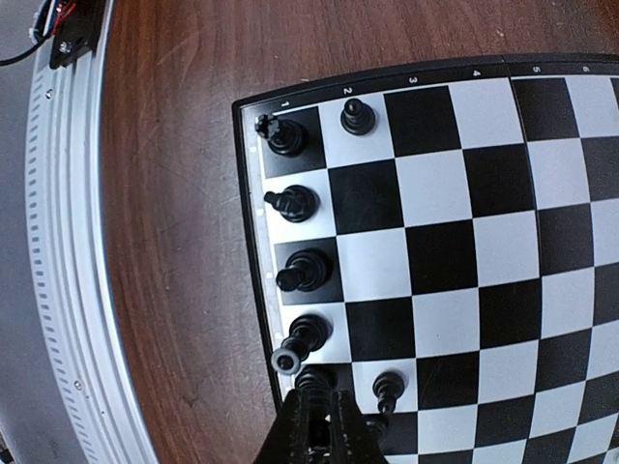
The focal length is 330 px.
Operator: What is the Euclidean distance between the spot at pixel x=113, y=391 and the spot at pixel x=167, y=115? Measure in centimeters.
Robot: 22.8 cm
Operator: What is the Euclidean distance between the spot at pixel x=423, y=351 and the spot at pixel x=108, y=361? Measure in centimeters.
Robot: 23.9 cm
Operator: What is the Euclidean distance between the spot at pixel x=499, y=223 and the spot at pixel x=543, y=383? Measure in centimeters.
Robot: 8.9 cm
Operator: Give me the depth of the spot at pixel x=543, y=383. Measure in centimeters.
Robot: 12.8 cm
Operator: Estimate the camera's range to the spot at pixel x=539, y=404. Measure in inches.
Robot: 5.0 in
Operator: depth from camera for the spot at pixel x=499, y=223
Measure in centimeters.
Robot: 13.2 cm
